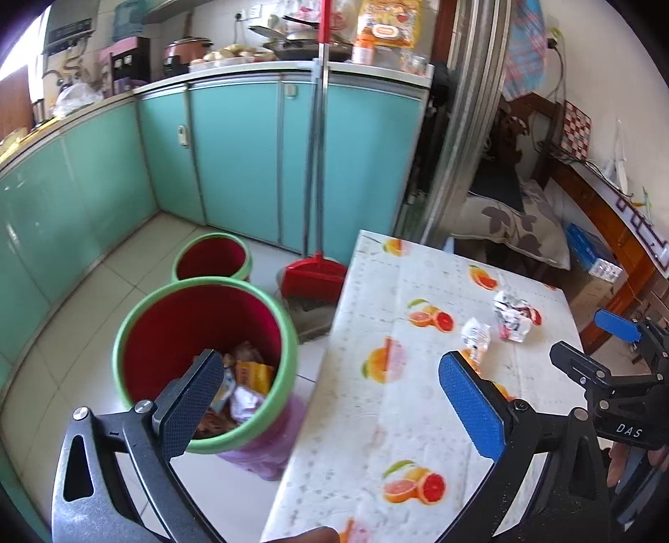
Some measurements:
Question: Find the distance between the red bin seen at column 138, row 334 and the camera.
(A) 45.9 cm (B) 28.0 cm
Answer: (B) 28.0 cm

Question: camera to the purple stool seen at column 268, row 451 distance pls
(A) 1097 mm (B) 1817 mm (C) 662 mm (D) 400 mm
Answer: (D) 400 mm

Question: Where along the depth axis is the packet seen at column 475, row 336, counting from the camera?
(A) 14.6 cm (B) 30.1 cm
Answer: (B) 30.1 cm

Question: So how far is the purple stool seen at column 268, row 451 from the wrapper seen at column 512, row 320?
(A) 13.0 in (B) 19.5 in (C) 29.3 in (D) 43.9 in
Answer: (B) 19.5 in

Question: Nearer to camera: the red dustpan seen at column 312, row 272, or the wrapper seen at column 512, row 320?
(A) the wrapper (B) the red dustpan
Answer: (A) the wrapper

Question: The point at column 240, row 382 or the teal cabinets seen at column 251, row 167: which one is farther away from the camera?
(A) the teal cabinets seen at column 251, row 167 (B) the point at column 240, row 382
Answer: (A) the teal cabinets seen at column 251, row 167

